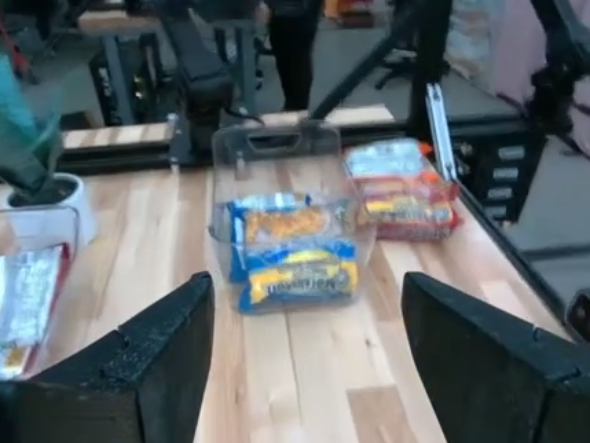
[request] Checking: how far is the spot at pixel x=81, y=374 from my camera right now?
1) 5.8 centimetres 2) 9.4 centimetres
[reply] 1)
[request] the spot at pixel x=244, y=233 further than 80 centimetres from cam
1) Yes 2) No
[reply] 2)
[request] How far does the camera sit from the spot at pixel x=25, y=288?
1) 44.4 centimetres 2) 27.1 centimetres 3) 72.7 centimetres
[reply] 1)
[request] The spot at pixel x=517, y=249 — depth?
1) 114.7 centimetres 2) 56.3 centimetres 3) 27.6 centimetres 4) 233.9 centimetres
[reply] 2)
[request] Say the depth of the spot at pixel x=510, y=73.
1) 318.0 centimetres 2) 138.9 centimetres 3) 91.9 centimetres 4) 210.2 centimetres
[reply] 1)
